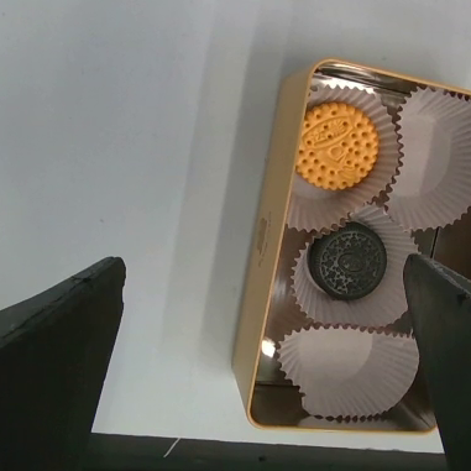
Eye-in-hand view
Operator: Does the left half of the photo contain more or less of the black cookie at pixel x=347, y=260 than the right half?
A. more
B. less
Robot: B. less
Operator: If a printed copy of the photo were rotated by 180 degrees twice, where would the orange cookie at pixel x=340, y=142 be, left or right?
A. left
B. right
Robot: B. right
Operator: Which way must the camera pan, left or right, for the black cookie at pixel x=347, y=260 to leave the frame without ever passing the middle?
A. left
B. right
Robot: A. left
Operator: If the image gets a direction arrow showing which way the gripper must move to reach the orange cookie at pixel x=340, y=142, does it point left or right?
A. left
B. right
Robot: B. right
